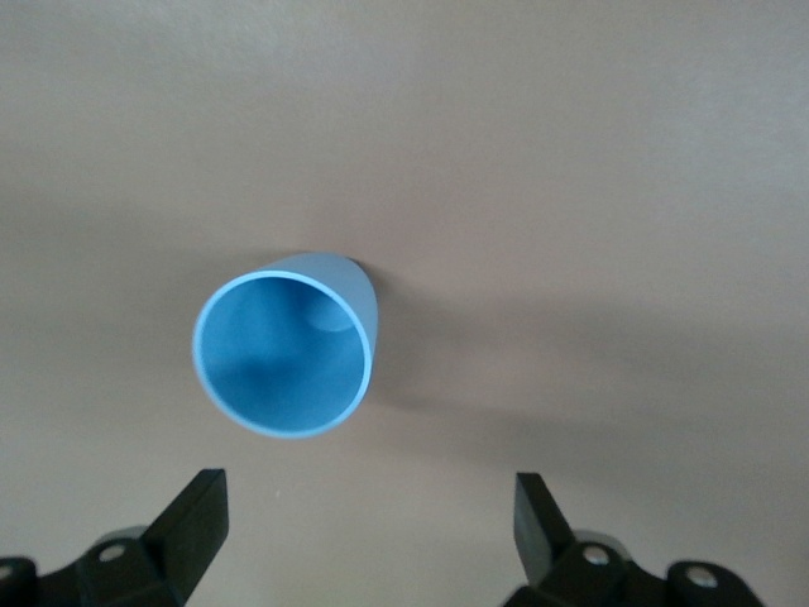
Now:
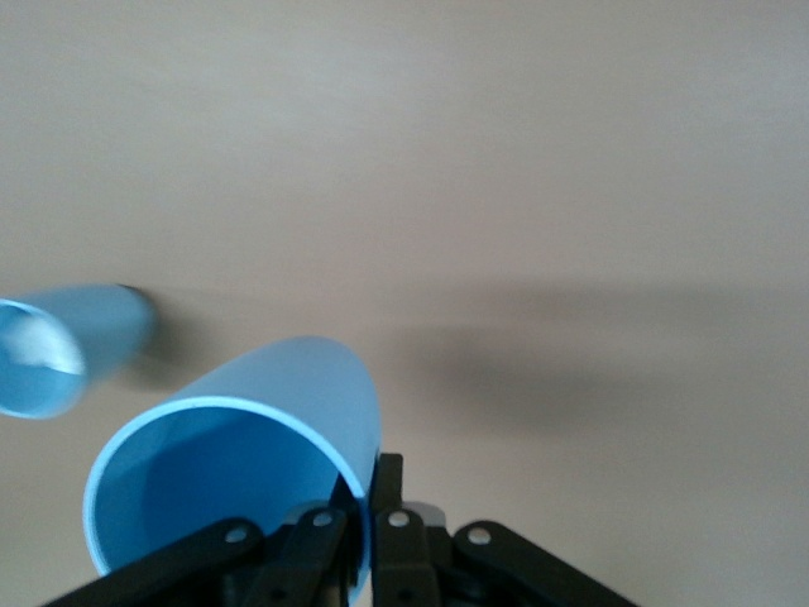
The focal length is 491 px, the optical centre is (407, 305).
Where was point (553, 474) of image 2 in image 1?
[166, 388]
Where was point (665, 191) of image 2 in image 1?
[292, 20]
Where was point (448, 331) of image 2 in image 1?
[22, 176]
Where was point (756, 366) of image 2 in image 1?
[409, 284]
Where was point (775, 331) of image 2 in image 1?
[433, 242]
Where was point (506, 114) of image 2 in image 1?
out of view
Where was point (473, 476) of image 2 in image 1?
[70, 375]
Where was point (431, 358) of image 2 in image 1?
[4, 210]
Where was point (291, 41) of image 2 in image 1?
out of view
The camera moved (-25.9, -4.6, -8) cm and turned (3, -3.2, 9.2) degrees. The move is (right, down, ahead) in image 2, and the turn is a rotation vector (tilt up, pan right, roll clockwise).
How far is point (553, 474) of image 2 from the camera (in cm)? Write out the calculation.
In image 1: (166, 388)
Lens distortion: small
Without the rotation = (166, 388) rotated by (-3, 3.2, -9.2) degrees = (214, 447)
Shift in x = 214 - 553 = -339 px
Pixels from centre = 214 - 407 = -193 px
Depth = (focal length * move right - pixels from centre * move ahead) / shift = (491 * (-25.9) - (-193) * (-8)) / (-339) = (-12716.9 - 1544) / (-339) = -14260.9 / (-339) = 42.1 cm
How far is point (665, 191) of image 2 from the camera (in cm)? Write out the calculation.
In image 1: (292, 20)
Lens distortion: small
Without the rotation = (292, 20) rotated by (-3, 3.2, -9.2) degrees = (283, 76)
Shift in x = 283 - 665 = -382 px
Pixels from centre = 283 - 407 = -124 px
Depth = (focal length * move right - pixels from centre * move ahead) / shift = (491 * (-25.9) - (-124) * (-8)) / (-382) = (-12716.9 - 992) / (-382) = -13708.9 / (-382) = 35.9 cm
